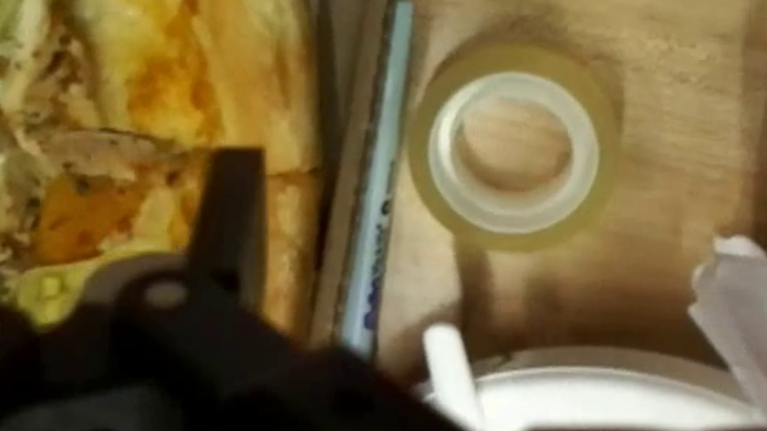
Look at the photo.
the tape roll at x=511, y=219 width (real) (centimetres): 5
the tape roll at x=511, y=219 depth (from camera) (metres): 0.23
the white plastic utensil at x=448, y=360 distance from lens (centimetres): 23
